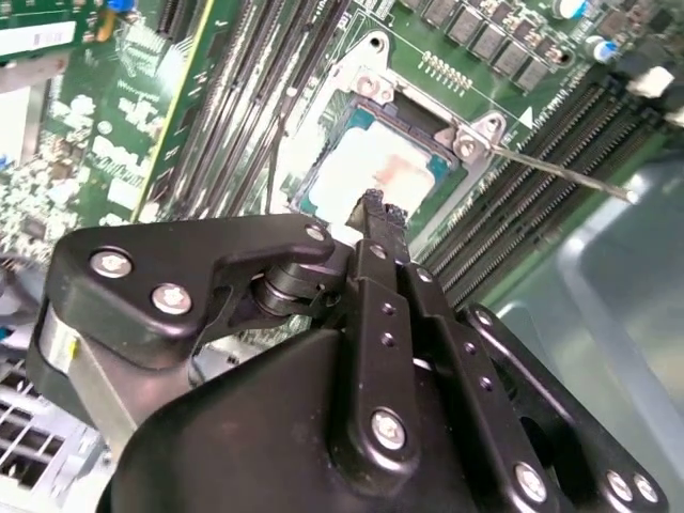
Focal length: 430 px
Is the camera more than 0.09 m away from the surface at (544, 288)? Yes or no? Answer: Yes.
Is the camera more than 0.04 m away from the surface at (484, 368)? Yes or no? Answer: Yes.
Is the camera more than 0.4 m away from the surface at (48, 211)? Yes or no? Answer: No.
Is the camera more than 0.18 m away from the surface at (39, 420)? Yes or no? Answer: Yes.
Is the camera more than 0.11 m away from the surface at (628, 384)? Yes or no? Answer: Yes.
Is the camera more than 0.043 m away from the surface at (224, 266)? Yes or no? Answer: Yes.
